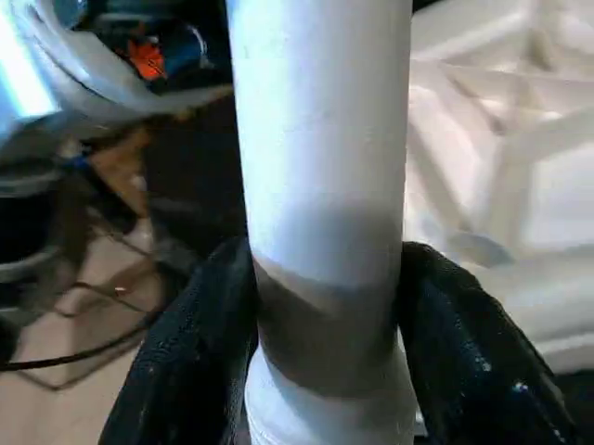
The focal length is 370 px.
1. So how far away from us is the leg at (319, 140) in this picture (centimetres)? Return JSON.
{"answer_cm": 7.5}
2. Find the depth of the spot at (377, 131). Use centimetres. Return JSON.
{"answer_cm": 7.7}
3. I need to know if the spot at (291, 310) is closer than 4 centimeters to the camera. Return JSON.
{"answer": false}
4. Camera-to-spot at (342, 238) range (centimetres)? Return JSON.
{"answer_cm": 8.1}
5. Let me know the depth of the spot at (466, 306). Use centimetres. Return JSON.
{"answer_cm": 7.4}
6. What's the distance to the spot at (251, 137) from the camera position (centimetres)? Return JSON.
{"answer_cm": 8.3}
